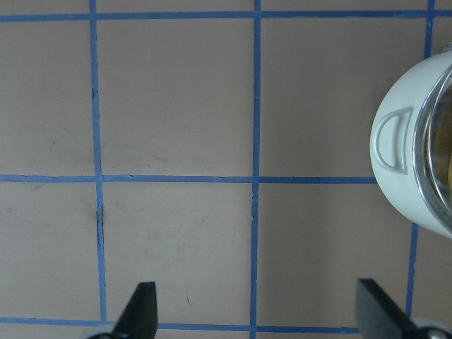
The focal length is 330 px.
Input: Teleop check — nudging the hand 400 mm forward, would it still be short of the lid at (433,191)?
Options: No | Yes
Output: No
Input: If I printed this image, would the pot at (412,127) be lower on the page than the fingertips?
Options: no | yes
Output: no
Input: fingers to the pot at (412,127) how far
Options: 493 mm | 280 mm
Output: 280 mm
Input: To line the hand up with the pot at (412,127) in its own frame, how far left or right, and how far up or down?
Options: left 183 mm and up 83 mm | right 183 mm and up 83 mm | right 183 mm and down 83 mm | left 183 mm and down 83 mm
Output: right 183 mm and up 83 mm
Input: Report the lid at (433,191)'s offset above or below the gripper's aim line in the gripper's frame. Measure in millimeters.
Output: Up 16 mm.
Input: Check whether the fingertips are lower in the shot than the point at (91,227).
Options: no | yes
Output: yes
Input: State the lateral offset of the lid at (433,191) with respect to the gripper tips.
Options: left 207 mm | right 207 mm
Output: right 207 mm
